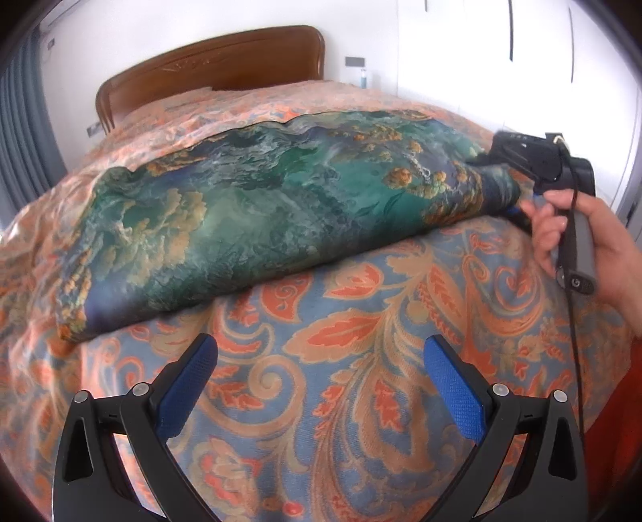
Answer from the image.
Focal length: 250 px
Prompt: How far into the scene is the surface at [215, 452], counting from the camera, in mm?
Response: roughly 95 mm

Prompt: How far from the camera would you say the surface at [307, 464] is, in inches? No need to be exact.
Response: roughly 4 in

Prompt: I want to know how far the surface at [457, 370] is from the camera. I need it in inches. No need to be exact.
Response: roughly 3 in

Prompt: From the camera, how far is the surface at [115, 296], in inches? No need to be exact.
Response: roughly 6 in

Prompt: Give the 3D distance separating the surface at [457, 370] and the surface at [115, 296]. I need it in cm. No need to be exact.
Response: roughly 23 cm

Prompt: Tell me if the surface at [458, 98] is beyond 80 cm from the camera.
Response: yes

